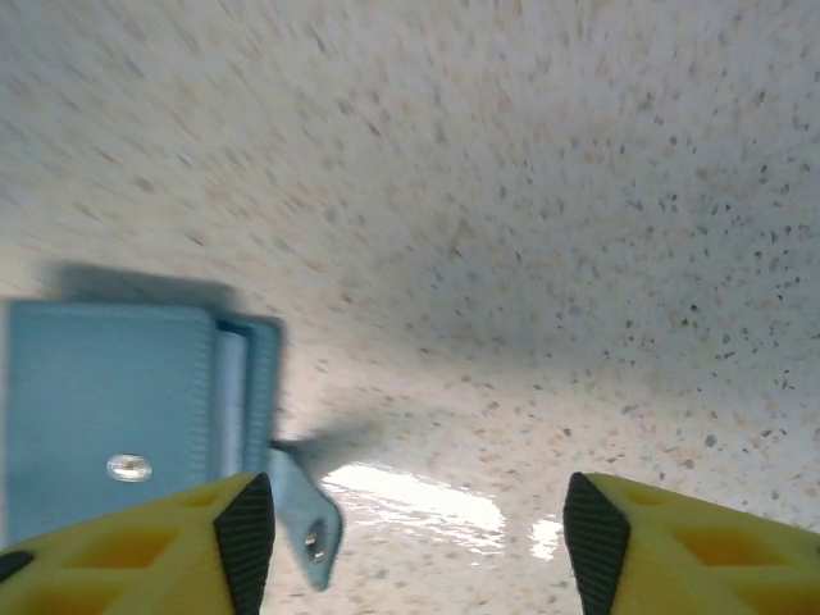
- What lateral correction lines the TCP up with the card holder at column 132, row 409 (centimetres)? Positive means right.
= -8.9
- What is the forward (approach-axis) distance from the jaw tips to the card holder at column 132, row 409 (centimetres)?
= 5.7
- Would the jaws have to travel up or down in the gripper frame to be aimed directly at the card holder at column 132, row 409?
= down
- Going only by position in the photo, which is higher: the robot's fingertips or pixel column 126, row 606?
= the robot's fingertips
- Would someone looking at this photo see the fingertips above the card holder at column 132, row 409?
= no
